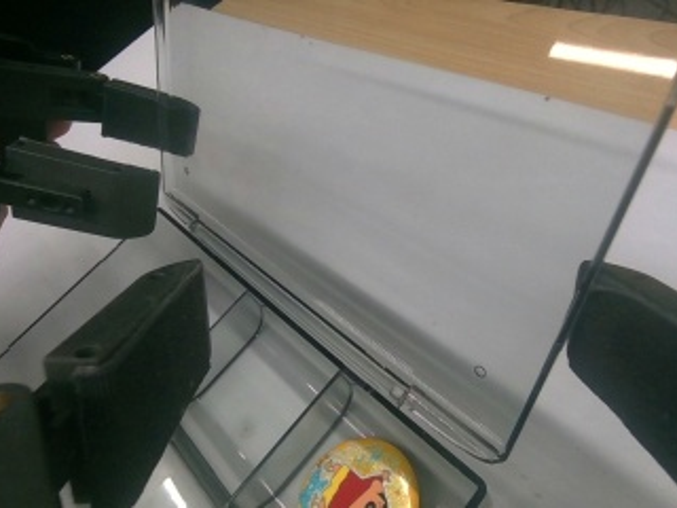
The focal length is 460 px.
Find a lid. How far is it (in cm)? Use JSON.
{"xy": [407, 178], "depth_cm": 23.8}
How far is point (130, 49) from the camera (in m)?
0.446
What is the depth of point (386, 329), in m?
0.194
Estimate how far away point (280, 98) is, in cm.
31.7
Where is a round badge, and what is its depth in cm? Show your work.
Pixel: (364, 475)
Edge pixels: (312, 473), (413, 473)
Span in the image = 413 - 312 = 101 px
Real span: about 3.6 cm
Depth = focal length * real span / span in the image = 460 * 3.6 / 101 = 16.4 cm
